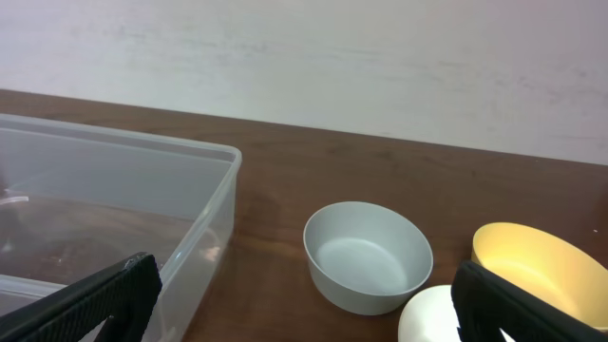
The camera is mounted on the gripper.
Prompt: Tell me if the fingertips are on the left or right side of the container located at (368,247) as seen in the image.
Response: left

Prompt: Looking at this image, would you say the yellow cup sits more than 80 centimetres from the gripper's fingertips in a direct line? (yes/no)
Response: No

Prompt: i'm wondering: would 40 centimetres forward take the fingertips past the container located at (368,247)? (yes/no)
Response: Yes

